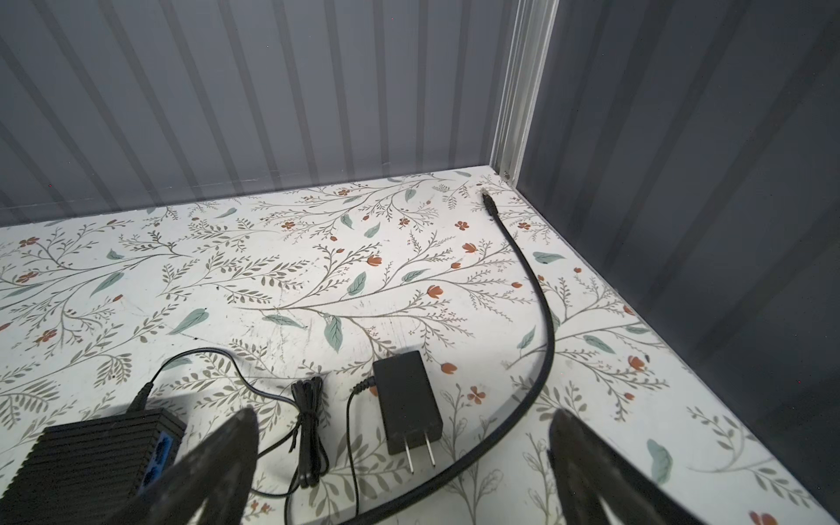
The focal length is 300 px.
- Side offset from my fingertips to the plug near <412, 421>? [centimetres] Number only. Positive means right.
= 0.6
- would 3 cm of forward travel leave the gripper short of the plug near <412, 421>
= yes
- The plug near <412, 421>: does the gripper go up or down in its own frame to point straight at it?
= down
